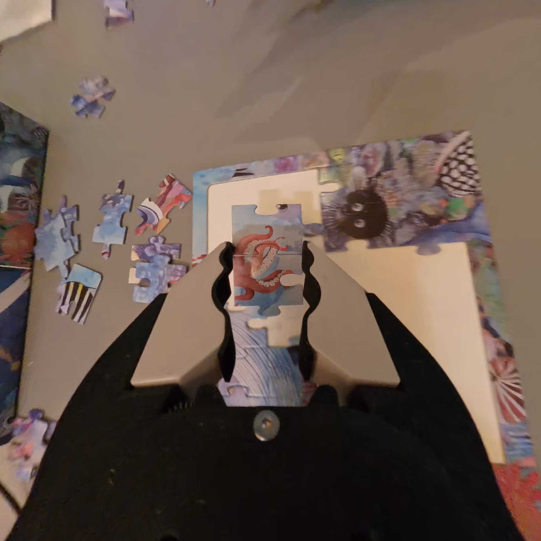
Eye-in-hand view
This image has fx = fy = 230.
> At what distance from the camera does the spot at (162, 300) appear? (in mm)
90 millimeters
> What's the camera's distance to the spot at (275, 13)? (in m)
0.211 meters
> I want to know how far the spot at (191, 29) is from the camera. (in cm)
22.7 centimeters
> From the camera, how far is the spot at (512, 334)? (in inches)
5.7 inches
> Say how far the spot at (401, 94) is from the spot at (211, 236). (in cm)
18.8 centimeters
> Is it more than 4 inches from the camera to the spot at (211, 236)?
Yep
